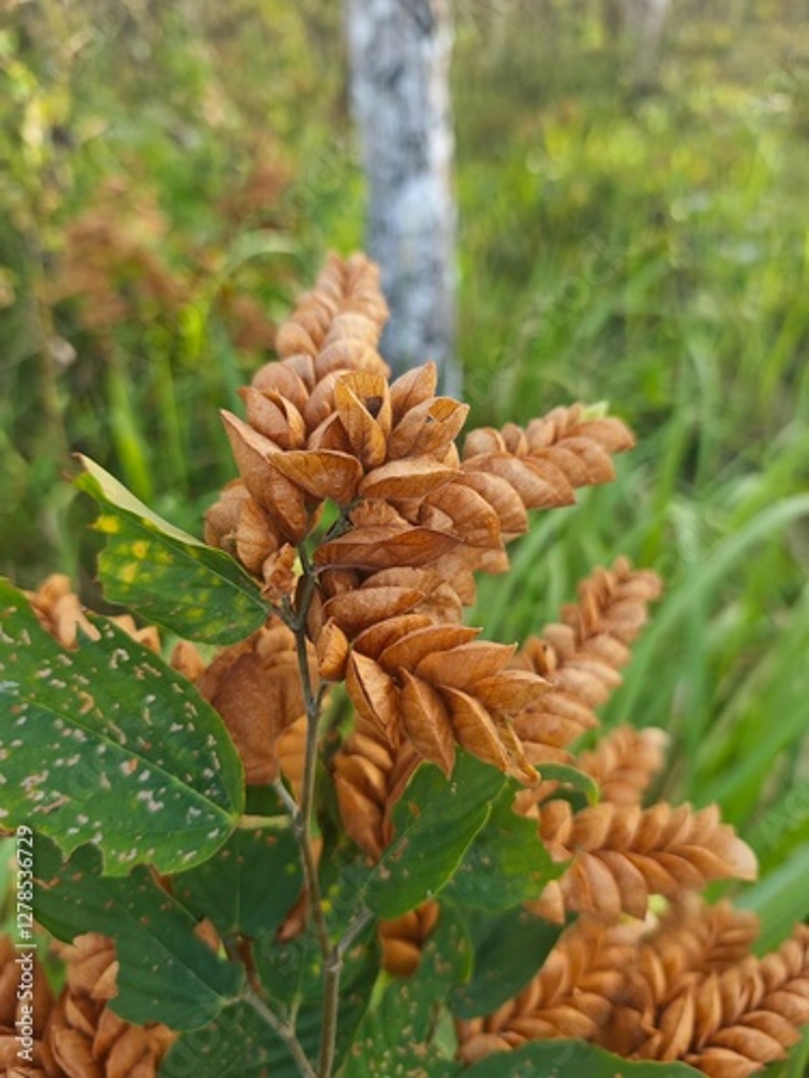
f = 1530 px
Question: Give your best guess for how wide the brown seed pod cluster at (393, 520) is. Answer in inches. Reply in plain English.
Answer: The brown seed pod cluster at (393, 520) measures 3.9 inches across.

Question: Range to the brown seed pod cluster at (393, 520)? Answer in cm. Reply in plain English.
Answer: The camera sees the brown seed pod cluster at (393, 520) at a depth of 38.2 centimeters.

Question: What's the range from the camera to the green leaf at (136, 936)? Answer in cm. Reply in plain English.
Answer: The distance from the camera to the green leaf at (136, 936) is 42.6 centimeters.

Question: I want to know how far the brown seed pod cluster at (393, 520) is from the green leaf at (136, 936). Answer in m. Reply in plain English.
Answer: From the brown seed pod cluster at (393, 520) to the green leaf at (136, 936) it is 0.143 meters.

